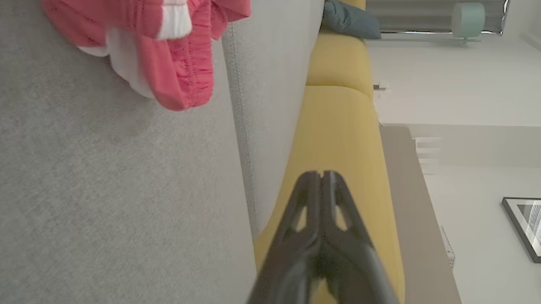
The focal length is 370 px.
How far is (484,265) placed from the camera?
58.06 inches

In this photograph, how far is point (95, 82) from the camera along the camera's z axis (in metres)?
0.198

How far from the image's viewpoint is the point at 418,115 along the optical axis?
2.091 meters

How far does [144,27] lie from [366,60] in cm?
218.8

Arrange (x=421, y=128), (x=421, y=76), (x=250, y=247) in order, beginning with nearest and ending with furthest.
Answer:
(x=250, y=247) < (x=421, y=128) < (x=421, y=76)

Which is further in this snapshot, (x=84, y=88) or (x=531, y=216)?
(x=531, y=216)

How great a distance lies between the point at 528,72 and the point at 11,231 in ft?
10.686

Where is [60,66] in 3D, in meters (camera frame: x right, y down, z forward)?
(-0.093, -0.038, 0.177)

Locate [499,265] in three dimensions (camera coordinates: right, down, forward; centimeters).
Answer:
(96.7, 48.4, 146.7)

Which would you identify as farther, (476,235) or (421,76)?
(421,76)

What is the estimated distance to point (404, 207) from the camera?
56.54 inches

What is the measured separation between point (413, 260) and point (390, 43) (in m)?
2.651

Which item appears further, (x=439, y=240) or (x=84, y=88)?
(x=439, y=240)

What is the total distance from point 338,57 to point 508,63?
174.4cm

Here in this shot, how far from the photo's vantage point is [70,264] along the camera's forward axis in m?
0.186

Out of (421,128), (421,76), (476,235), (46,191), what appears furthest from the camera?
(421,76)

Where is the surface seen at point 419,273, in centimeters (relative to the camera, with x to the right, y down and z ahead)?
(47.6, 39.1, 114.4)

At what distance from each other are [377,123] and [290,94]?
0.686m

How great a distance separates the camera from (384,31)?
364.4 cm

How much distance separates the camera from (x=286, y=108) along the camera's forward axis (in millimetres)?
886

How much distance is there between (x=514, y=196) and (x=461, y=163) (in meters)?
0.349

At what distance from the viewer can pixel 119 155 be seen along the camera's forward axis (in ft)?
0.718

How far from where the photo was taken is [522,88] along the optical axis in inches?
91.84
